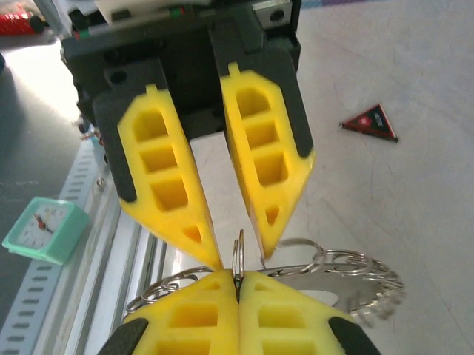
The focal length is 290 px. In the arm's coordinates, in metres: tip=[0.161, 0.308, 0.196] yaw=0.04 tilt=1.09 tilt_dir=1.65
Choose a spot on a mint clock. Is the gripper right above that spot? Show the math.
Mint clock: pixel (47, 232)
Going straight down, the gripper lands at: (255, 350)
Error right in the picture: about -0.211 m
Error up in the picture: about 0.108 m
Picture right, in the arm's axes = (cos(yaw), sin(yaw)) = (cos(0.04), sin(0.04)) = (0.999, 0.040)
Picture up, in the arm's axes = (-sin(yaw), cos(yaw)) = (-0.040, 0.999)
Move = error right * picture right + error up * picture up = -0.211 * (0.999, 0.040) + 0.108 * (-0.040, 0.999) = (-0.215, 0.099) m
New position = tip + move = (0.161, 0.308) + (-0.215, 0.099) = (-0.054, 0.407) m
Length of the move = sqrt((-0.215)^2 + 0.099^2) = 0.237 m
Lined up (within 0.02 m)? 0.237 >= 0.02, so no
